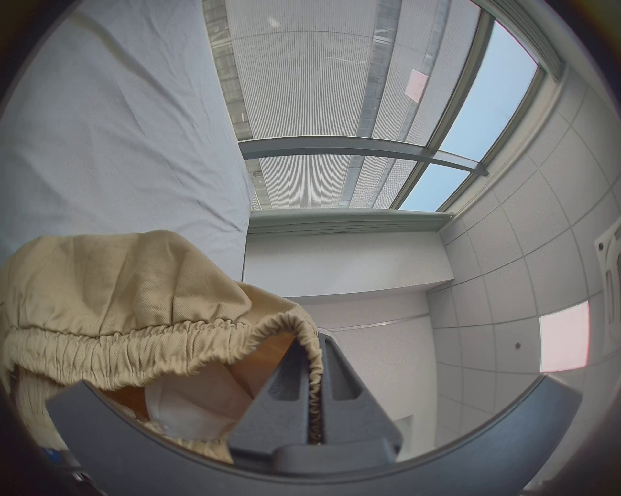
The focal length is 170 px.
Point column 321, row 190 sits 1.624m from the camera.
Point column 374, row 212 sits 1.812m from the camera.
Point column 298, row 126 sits 1.085m from the camera.
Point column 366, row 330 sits 2.340m from the camera.
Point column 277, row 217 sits 1.740m from the camera.
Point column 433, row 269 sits 2.027m from the camera.
